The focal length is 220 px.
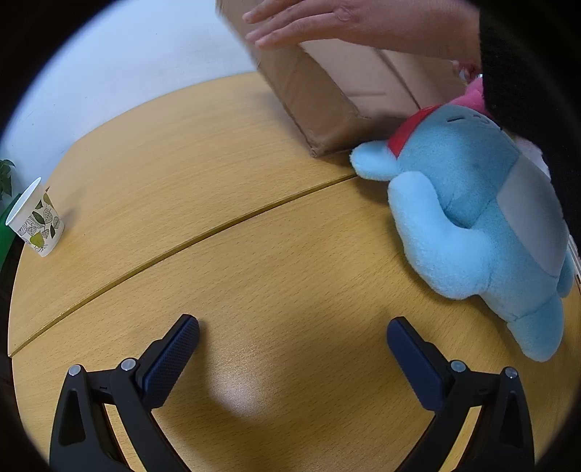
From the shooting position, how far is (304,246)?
153mm

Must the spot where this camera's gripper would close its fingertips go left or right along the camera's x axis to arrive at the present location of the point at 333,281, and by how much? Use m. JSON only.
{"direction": "right", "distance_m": 0.026}

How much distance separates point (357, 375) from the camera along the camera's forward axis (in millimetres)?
102

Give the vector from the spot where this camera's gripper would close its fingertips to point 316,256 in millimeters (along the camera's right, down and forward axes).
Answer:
(16, -30, 17)

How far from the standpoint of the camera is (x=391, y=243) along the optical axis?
0.154 metres

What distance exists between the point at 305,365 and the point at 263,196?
0.132m

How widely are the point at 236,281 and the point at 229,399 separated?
2.82 inches

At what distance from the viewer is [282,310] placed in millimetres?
126

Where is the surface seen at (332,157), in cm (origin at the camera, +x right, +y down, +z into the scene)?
(4.3, -9.7, 21.9)

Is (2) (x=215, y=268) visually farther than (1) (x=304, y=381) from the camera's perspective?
Yes

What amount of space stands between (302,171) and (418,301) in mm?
150

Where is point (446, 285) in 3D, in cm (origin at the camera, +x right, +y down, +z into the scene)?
(8.3, 2.0, 9.8)

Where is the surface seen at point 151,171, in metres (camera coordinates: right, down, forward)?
(-0.168, -0.093, 0.218)

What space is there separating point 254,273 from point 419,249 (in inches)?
3.90

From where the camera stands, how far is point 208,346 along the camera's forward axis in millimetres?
111

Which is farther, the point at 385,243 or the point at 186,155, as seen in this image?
the point at 186,155

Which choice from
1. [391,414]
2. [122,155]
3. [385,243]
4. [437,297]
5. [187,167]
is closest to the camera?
[391,414]

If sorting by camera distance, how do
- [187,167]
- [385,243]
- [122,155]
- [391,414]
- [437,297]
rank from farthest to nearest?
[122,155]
[187,167]
[385,243]
[437,297]
[391,414]

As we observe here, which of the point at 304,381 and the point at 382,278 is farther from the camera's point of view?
the point at 382,278

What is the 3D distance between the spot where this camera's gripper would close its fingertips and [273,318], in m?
0.013

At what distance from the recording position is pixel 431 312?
0.121 meters

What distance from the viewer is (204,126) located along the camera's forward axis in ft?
0.940

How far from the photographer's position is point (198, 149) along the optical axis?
239 mm

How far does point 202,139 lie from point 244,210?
16.5 cm

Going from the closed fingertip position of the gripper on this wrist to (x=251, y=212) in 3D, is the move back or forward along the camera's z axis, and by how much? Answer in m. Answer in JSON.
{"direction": "forward", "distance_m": 0.041}

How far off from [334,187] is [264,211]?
0.217ft

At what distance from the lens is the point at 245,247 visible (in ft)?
0.496
